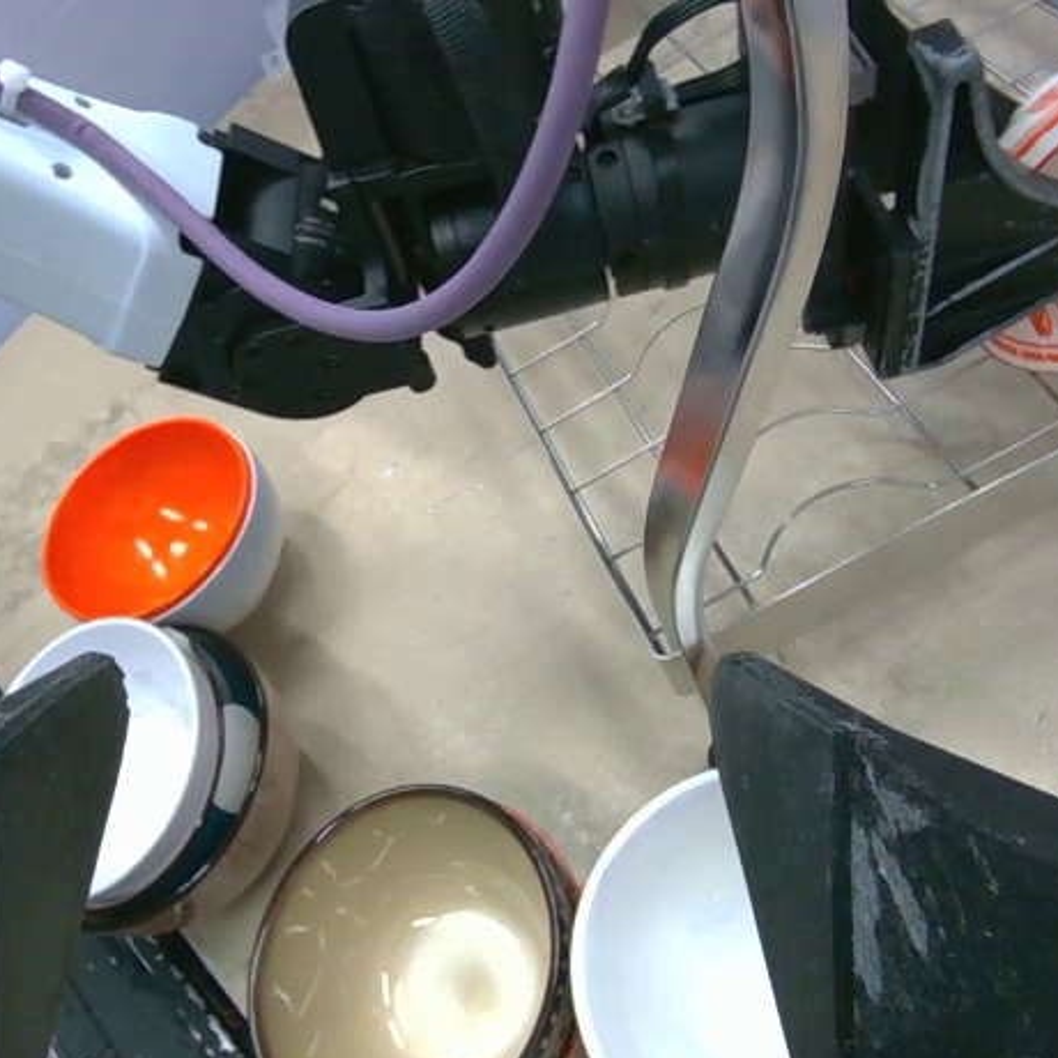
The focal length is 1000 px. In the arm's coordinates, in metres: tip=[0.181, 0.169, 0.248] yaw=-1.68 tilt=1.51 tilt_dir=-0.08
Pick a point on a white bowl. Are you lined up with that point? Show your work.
White bowl: at (677, 978)
Where the gripper would land if lowered vertically: (717, 964)
Gap right in the image ~ -0.010 m
Gap up in the image ~ -0.005 m
Image right, in the arm's axes = (cos(yaw), sin(yaw)) = (cos(-1.68), sin(-1.68)) = (-0.109, -0.994)
Image up, in the arm's axes = (-sin(yaw), cos(yaw)) = (0.994, -0.109)
Move = gap right * image right + gap up * image up = -0.010 * (-0.109, -0.994) + (-0.005) * (0.994, -0.109) = (-0.004, 0.010) m
Goal = tip + move = (0.181, 0.169) + (-0.004, 0.010) = (0.177, 0.179) m
Distance to move = sqrt((-0.004)**2 + 0.010**2) = 0.011 m
Lined up (within 0.02 m)? 0.011 < 0.02, so yes
